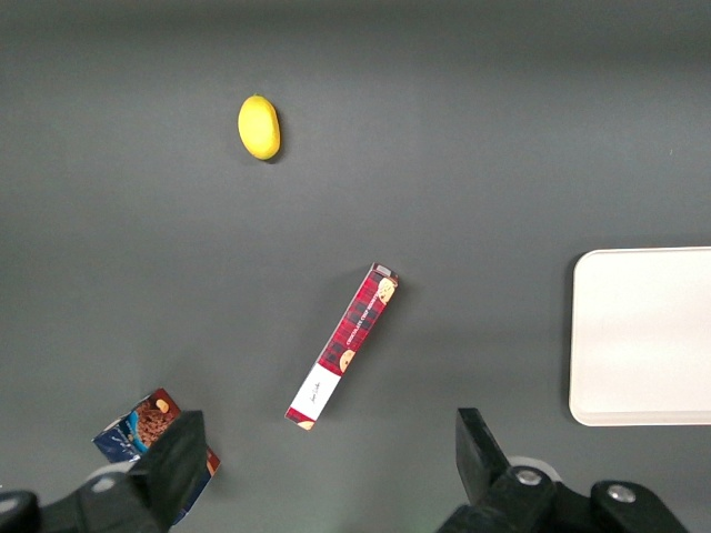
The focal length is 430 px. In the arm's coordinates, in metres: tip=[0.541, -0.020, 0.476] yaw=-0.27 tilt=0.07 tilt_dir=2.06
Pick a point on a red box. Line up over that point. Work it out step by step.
Red box: at (344, 344)
Where the gripper would land: (364, 271)
Gap right in the image ~ -0.024 m
Gap up in the image ~ -0.087 m
Image right, in the arm's axes = (cos(yaw), sin(yaw)) = (cos(-0.27), sin(-0.27)) = (0.964, -0.267)
Image up, in the arm's axes = (-sin(yaw), cos(yaw)) = (0.267, 0.964)
Move = gap right * image right + gap up * image up = -0.024 * (0.964, -0.267) + (-0.087) * (0.267, 0.964) = (-0.046, -0.077) m
Goal = tip + move = (0.541, -0.020) + (-0.046, -0.077) = (0.495, -0.097) m
Distance to move = sqrt((-0.046)**2 + (-0.077)**2) = 0.090 m
Lined up to begin with (within 0.02 m)? 0.090 >= 0.02, so no
